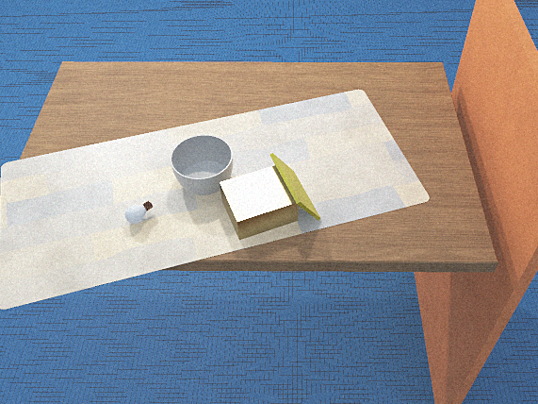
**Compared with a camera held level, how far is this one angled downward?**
50 degrees.

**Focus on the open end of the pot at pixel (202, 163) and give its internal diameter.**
10 centimetres.

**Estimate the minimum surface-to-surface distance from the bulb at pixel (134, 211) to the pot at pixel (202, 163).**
6 centimetres.

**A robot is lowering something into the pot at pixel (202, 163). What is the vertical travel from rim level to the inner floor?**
5 centimetres.

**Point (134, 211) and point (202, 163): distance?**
16 centimetres.

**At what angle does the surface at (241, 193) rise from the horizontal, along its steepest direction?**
0 degrees.

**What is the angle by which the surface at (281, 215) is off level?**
90 degrees.

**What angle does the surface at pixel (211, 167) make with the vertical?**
90 degrees.

